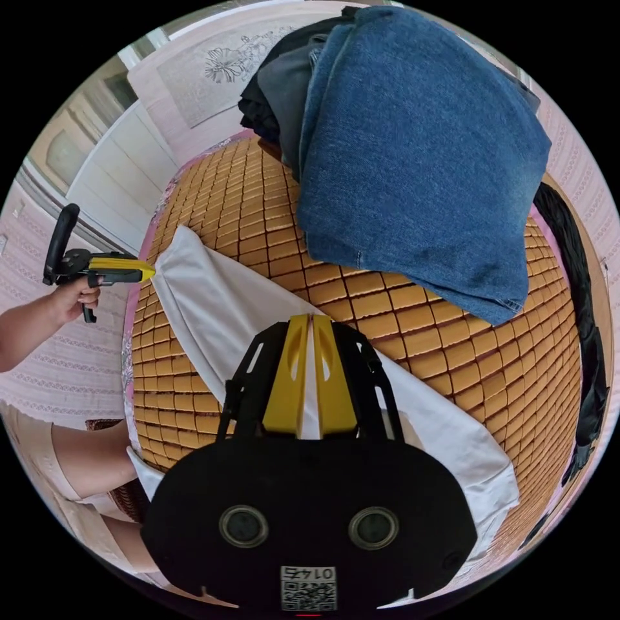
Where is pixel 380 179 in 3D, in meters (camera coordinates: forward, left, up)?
(0.099, -0.047, 0.093)

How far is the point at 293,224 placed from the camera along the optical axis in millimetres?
225

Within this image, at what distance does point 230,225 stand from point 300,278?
15.4 centimetres

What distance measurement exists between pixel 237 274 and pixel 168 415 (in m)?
0.216

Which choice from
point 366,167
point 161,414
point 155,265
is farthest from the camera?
point 155,265

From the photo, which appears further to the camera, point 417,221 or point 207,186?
point 207,186

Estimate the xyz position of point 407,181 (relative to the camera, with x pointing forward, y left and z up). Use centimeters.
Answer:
(9.6, -6.7, 9.3)

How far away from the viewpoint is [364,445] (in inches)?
1.80

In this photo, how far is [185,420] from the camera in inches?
6.76

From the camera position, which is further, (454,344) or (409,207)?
(454,344)

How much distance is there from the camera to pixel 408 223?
124 millimetres

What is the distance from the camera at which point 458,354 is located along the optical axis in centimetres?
14.8

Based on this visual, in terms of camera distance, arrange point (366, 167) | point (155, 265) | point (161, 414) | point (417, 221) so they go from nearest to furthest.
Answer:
point (366, 167)
point (417, 221)
point (161, 414)
point (155, 265)

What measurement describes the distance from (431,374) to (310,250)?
7.00 inches

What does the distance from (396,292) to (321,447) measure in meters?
0.168

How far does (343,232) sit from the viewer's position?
0.136 meters

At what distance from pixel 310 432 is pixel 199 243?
0.290 m

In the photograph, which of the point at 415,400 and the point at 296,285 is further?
the point at 296,285

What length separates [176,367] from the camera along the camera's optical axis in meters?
0.194

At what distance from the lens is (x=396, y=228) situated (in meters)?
0.128

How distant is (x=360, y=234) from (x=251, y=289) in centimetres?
13.1

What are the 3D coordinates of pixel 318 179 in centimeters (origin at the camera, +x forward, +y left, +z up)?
(10.7, -0.5, 9.6)

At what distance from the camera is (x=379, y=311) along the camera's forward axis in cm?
17.4
